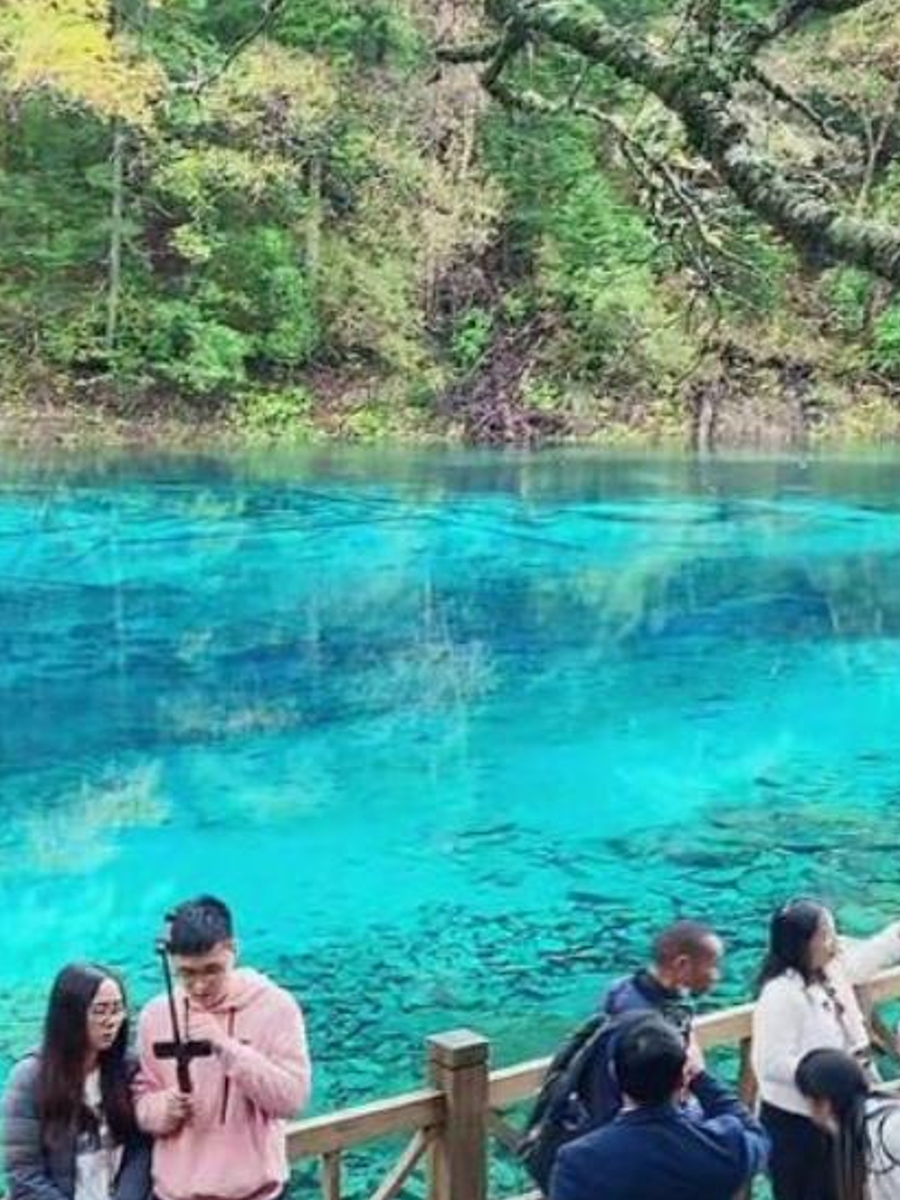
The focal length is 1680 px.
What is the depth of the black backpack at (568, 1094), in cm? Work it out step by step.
Edges: (608, 1015), (545, 1194)
Real span ≈ 40.8 cm
Span in pixels = √((608 - 545)² + (1194 - 1015)²) = 190 px
Depth = focal length × real span / span in pixels = 1680 × 40.8 / 190 = 360.8 cm
